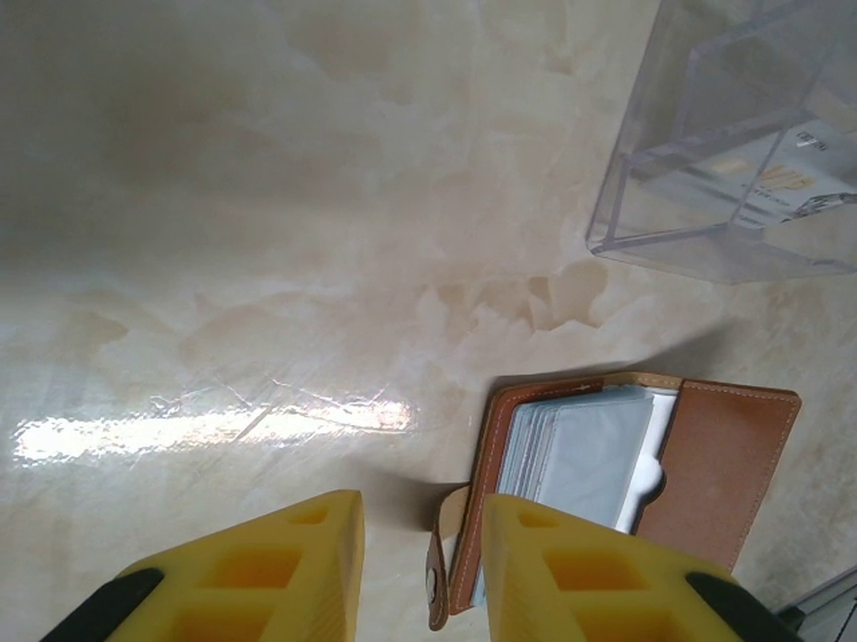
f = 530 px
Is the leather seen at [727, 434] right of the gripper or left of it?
right
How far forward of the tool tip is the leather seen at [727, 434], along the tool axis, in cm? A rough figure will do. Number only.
12
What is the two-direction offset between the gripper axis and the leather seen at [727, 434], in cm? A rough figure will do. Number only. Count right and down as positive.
[14, 8]
